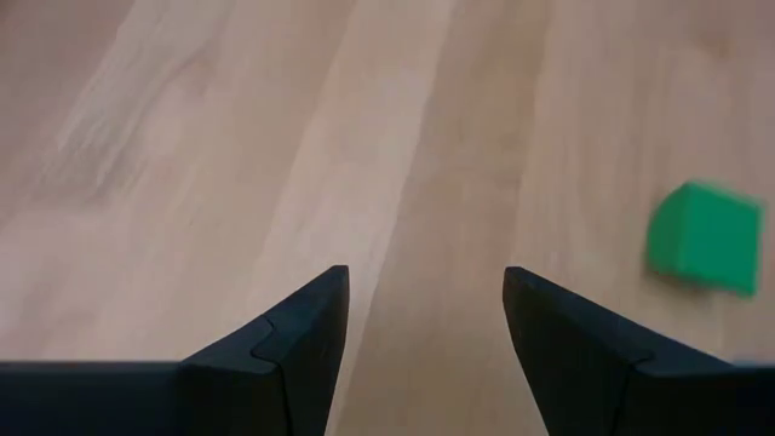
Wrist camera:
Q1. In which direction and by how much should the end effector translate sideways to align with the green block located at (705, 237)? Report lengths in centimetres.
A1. 10.7 cm to the right.

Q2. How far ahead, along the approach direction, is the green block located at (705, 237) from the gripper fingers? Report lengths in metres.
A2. Around 0.038 m forward.

